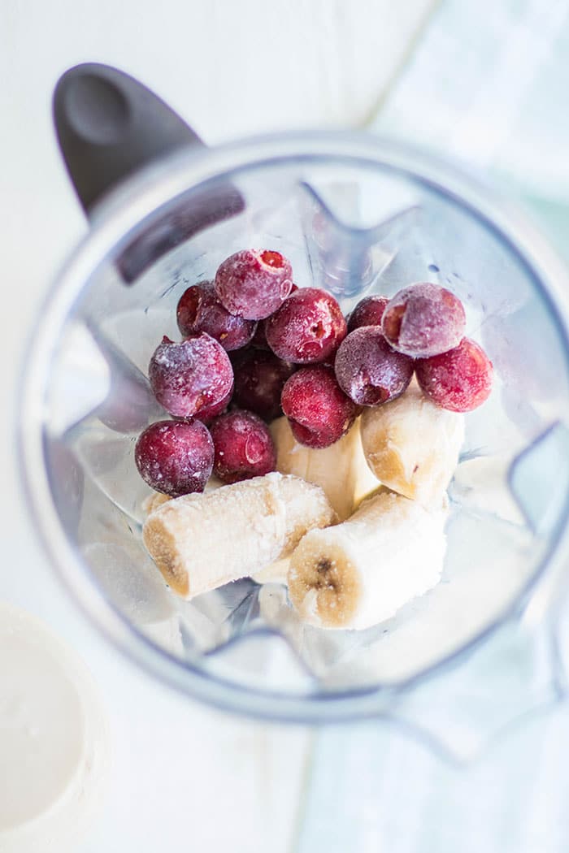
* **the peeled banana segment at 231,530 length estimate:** 0.05 meters
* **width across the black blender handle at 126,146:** 0.03 meters
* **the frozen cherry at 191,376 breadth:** 0.02 meters
